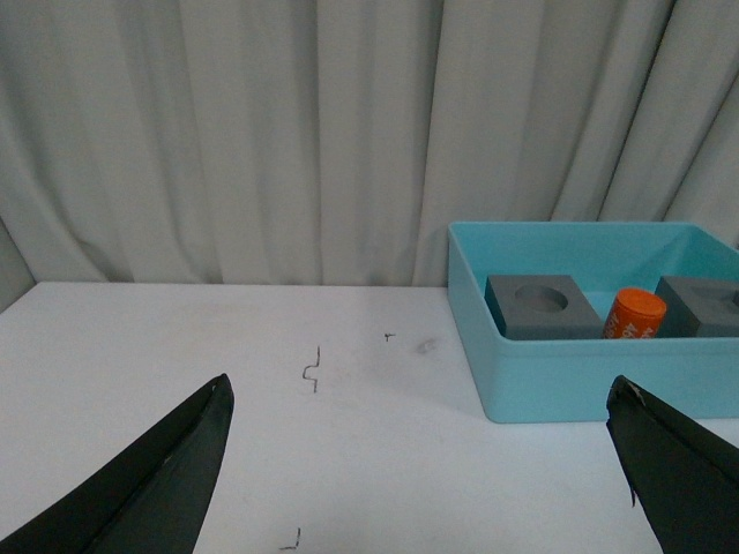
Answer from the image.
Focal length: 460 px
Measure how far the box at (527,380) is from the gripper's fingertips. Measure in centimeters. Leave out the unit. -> 31.8
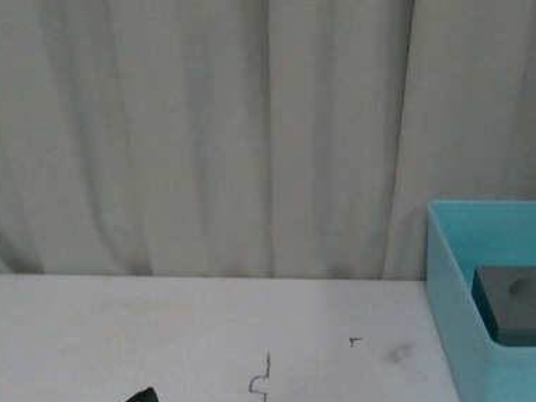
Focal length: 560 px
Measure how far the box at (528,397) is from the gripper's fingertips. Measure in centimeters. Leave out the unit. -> 32.0
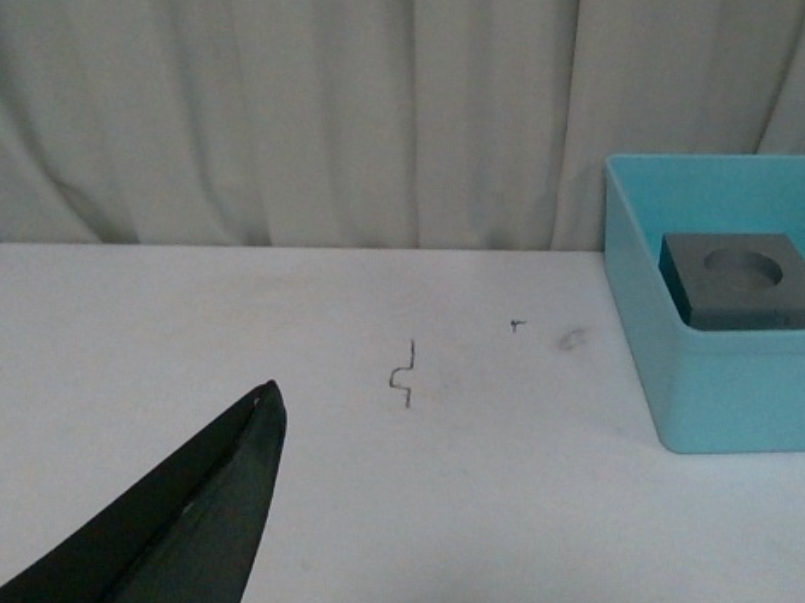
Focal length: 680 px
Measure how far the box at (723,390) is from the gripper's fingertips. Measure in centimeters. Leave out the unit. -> 31.8
